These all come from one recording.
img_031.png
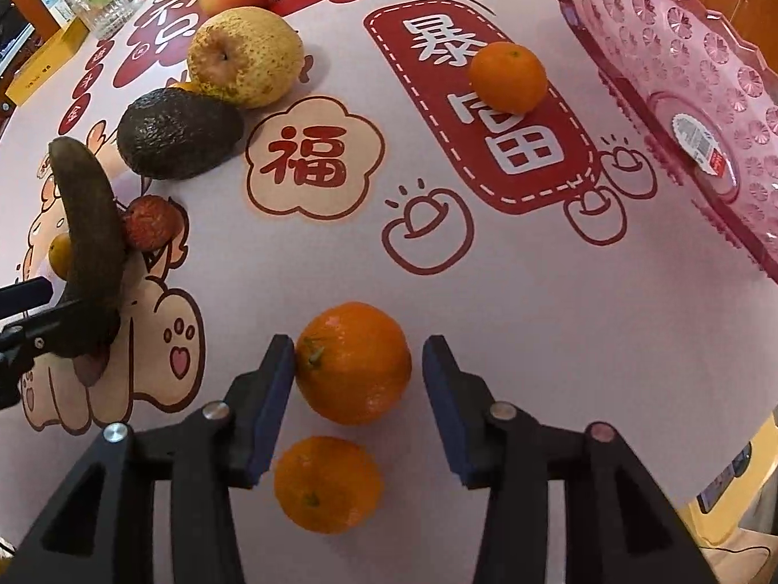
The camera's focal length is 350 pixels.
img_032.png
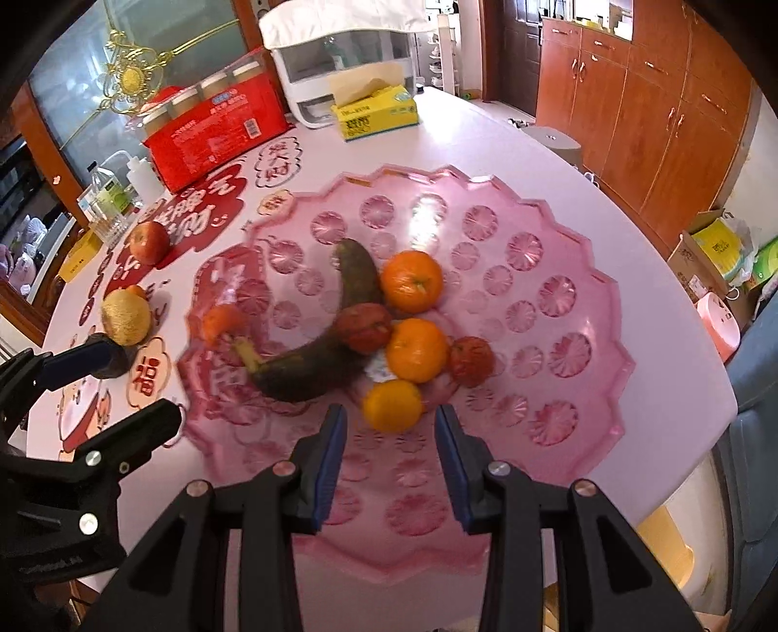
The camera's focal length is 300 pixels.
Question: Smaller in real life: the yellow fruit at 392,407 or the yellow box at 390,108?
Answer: yellow fruit

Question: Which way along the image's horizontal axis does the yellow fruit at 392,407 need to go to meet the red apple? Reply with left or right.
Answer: left

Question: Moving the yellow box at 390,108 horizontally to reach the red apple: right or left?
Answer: left

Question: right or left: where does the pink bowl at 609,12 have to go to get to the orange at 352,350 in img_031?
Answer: left

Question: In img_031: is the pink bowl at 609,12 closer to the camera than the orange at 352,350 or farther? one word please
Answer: farther

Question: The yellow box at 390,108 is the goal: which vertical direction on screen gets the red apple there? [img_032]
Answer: up

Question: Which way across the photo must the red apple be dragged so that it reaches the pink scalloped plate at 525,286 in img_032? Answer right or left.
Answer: right

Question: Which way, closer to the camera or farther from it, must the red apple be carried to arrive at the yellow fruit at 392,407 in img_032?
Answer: closer

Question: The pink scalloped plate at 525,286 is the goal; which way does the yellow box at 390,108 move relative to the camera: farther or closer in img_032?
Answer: closer

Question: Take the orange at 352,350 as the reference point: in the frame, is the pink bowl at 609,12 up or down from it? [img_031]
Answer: up

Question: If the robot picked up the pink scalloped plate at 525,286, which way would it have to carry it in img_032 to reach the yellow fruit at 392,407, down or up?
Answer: down

